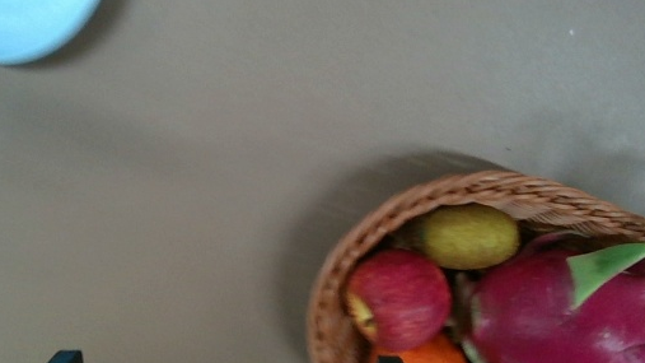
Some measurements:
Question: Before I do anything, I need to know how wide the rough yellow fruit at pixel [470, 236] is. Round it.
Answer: Around 0.05 meters

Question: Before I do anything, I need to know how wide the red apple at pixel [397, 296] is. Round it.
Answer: Around 0.08 meters

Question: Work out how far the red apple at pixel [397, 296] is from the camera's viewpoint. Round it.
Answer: Around 0.34 meters

